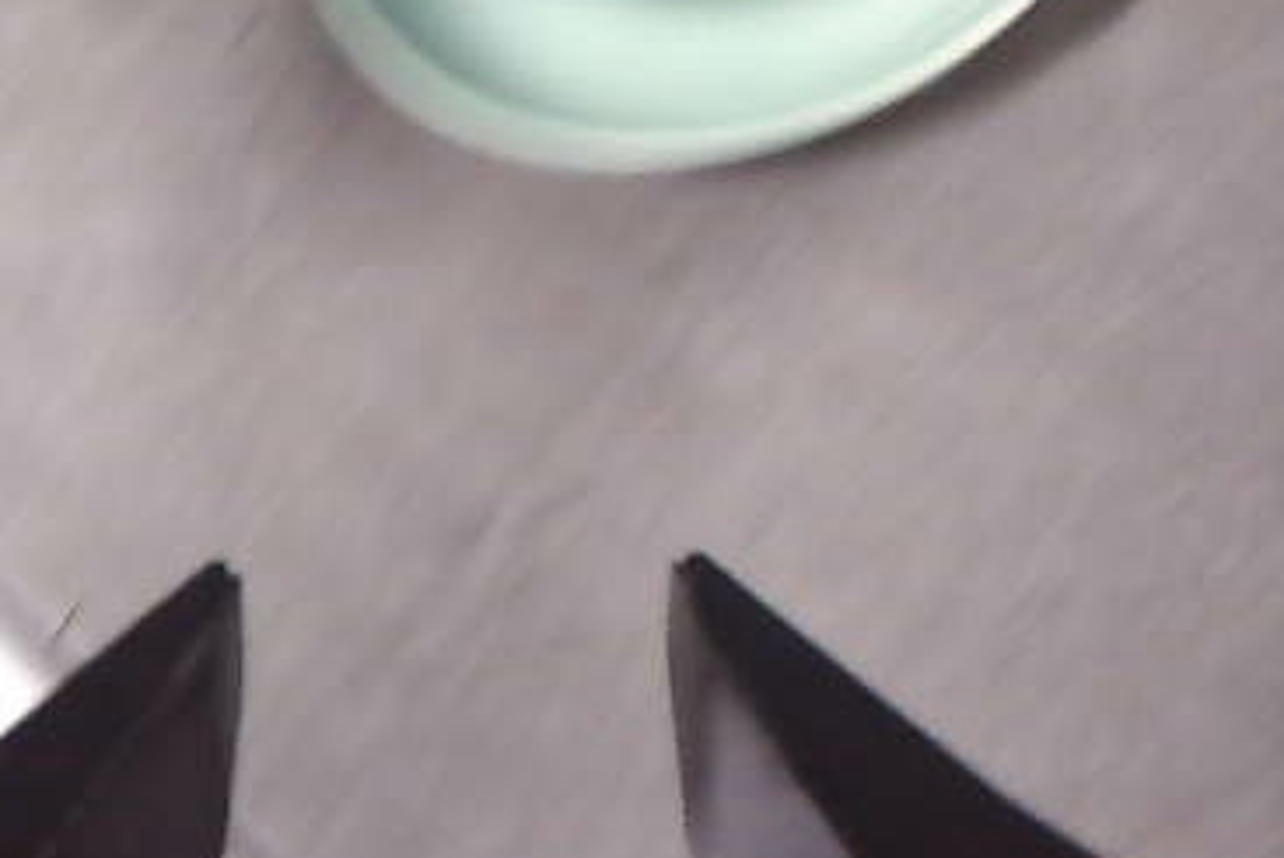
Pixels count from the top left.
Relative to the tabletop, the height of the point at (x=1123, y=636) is 0.0cm.
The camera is 30.6cm above the tabletop.
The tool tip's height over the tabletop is 19.2cm.
